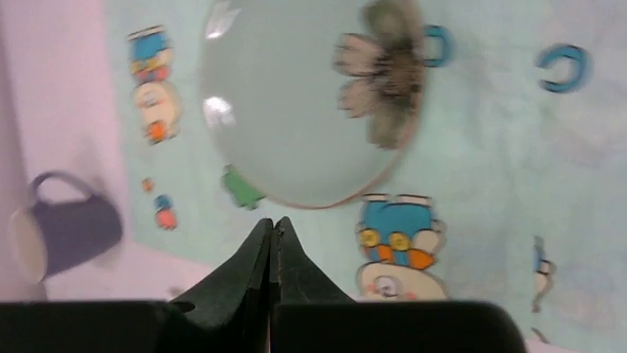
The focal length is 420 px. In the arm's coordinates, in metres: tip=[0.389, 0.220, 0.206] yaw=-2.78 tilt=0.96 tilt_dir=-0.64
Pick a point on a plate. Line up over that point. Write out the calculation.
Plate: pixel (312, 78)
Where the gripper would land: (435, 176)
Error right in the image ≈ -0.092 m
Error up in the image ≈ 0.070 m
Image right, in the arm's axes = (cos(yaw), sin(yaw)) = (cos(-2.78), sin(-2.78)) = (-0.935, -0.354)
Image up, in the arm's axes = (-sin(yaw), cos(yaw)) = (0.354, -0.935)
Move = error right × image right + error up × image up = -0.092 × (-0.935, -0.354) + 0.070 × (0.354, -0.935) = (0.111, -0.033) m
Target = tip + move = (0.389, 0.220) + (0.111, -0.033) = (0.500, 0.187) m
Distance to move = √(0.111² + (-0.033)²) = 0.116 m
Lined up before moving (within 0.02 m)? 0.116 ≥ 0.02, so no
